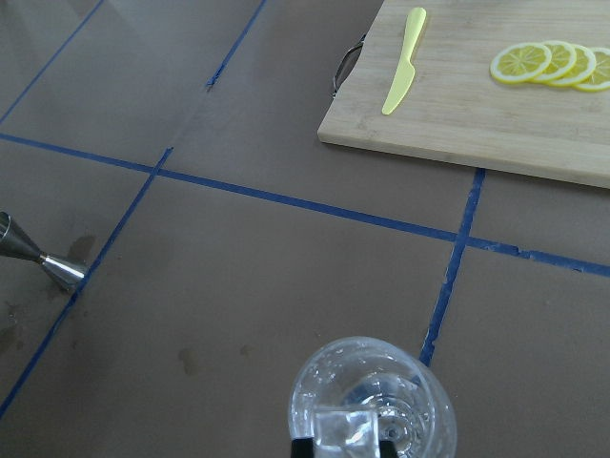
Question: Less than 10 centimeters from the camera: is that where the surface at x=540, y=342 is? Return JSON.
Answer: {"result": false}

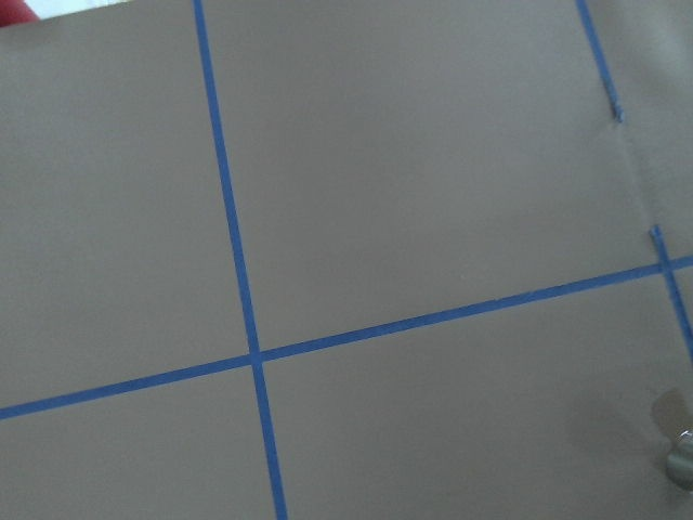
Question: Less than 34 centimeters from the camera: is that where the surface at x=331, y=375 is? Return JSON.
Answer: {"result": false}

